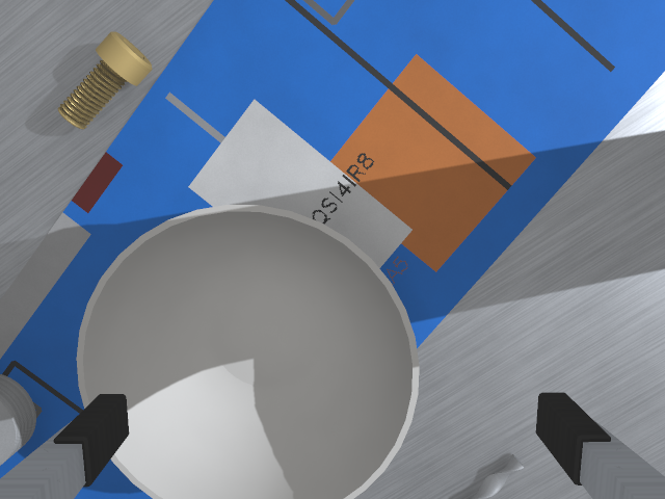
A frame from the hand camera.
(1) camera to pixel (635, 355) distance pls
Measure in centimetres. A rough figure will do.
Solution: 28 cm from the camera.
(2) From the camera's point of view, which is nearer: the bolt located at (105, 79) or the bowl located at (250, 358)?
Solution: The bolt is in front.
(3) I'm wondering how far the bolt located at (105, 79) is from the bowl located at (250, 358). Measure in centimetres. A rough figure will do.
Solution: approx 17 cm
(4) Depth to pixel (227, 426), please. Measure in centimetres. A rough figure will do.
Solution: It's roughly 28 cm from the lens.
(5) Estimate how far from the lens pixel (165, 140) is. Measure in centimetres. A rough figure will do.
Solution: About 27 cm.
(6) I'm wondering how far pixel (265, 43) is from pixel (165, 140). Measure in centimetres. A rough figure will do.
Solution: roughly 8 cm
